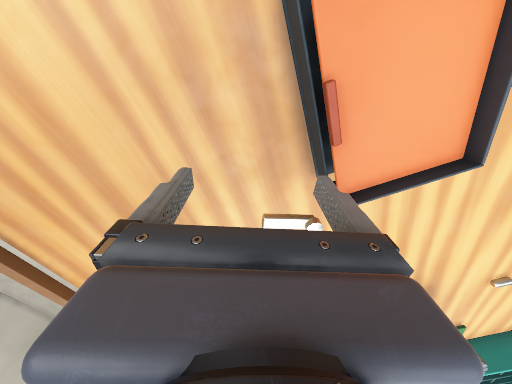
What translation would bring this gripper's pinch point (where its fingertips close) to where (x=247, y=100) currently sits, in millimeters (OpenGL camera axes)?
(-8, 87, -26)

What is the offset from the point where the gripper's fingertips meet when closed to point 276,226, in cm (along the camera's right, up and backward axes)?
(2.0, -4.2, -0.5)

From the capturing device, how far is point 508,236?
0.333m

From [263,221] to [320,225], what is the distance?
0.169 feet

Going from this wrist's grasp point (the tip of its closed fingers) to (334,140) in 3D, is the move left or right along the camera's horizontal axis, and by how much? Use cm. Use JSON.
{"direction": "right", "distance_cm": 6.6}

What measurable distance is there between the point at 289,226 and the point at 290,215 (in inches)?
0.41

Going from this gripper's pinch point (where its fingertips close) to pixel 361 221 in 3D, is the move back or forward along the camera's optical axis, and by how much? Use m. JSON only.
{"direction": "back", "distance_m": 0.057}

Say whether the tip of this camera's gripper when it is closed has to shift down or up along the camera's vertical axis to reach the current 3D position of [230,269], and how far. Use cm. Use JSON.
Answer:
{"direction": "down", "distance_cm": 3.6}

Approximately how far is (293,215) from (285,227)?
0.54 inches

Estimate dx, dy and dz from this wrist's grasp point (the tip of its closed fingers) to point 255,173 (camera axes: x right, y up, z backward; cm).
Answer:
(0.0, 1.4, -7.0)

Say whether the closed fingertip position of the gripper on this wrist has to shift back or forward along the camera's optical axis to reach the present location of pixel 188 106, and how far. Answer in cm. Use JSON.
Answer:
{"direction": "forward", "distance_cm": 2.5}

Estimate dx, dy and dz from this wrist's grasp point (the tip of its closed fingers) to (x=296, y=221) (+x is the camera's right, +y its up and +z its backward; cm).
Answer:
(3.8, -3.7, -0.3)

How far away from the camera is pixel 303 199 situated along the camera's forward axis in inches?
10.22

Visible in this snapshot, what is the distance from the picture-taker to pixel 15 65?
0.534ft

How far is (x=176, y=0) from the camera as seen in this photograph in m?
0.148

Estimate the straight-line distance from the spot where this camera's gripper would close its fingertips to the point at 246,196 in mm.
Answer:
89

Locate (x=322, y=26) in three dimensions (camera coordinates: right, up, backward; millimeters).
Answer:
(44, 109, -118)

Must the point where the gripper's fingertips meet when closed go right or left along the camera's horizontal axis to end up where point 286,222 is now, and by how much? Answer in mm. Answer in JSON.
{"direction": "right", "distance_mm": 29}

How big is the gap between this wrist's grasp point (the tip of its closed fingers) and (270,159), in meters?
0.071

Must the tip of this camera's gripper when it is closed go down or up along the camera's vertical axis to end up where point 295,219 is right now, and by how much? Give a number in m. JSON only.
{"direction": "down", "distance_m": 0.035}
